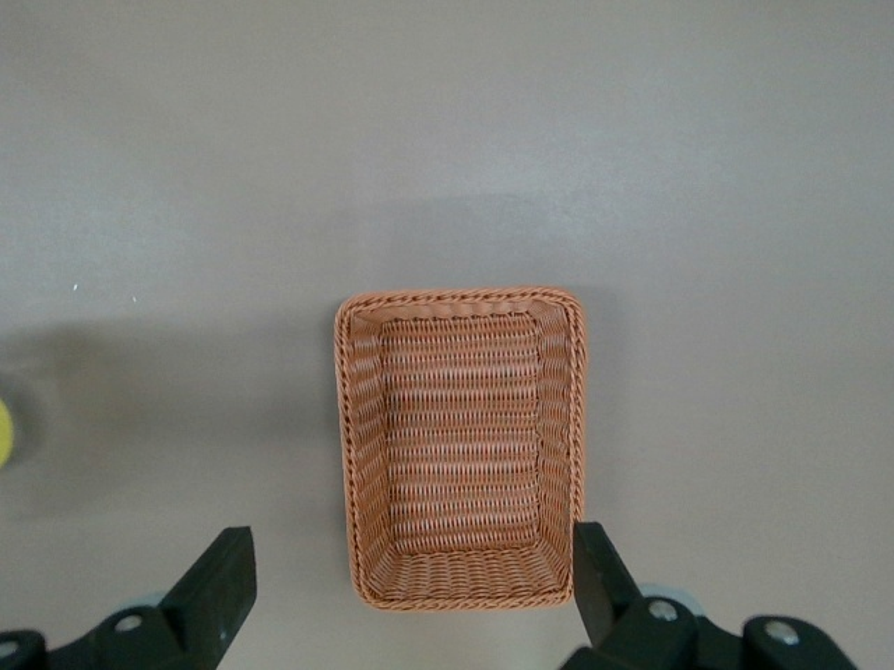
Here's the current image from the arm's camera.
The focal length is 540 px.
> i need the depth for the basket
~587 mm
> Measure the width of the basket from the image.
~240 mm
